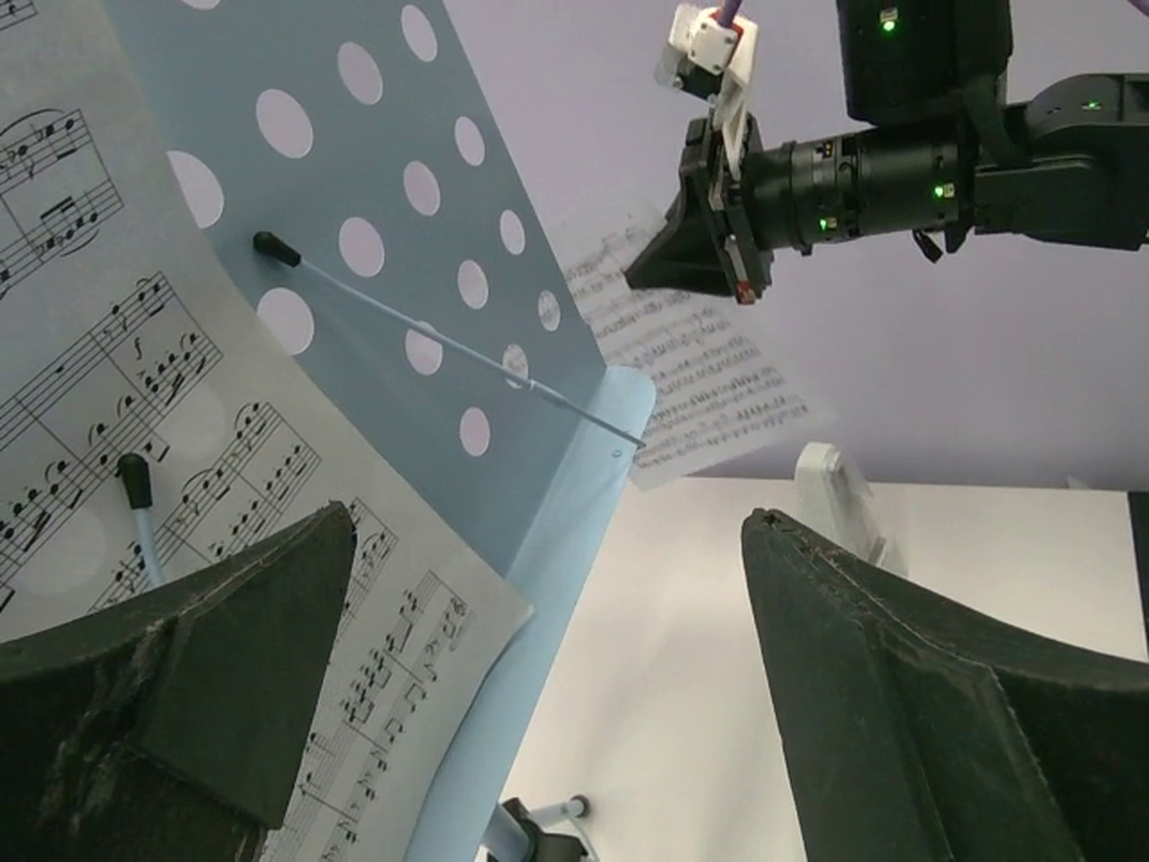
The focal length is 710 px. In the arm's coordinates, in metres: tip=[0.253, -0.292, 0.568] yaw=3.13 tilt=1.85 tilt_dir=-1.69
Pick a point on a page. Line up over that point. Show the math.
Page: at (137, 351)
Where the gripper would land: below the picture
Offset right in the picture ≈ -0.089 m
Offset up in the picture ≈ 0.042 m
Picture right, in the arm's axes = (cos(yaw), sin(yaw)) = (cos(3.13), sin(3.13)) = (-1.000, 0.012)
Picture up, in the arm's axes = (-sin(yaw), cos(yaw)) = (-0.012, -1.000)
Move = offset right × picture right + offset up × picture up = -0.089 × (-1.000, 0.012) + 0.042 × (-0.012, -1.000) = (0.088, -0.043) m
Target = tip + move = (0.253, -0.292) + (0.088, -0.043) = (0.341, -0.335) m
Distance to move = √(0.088² + (-0.043)²) = 0.098 m
Lined up before moving (within 0.02 m)? 0.098 ≥ 0.02, so no
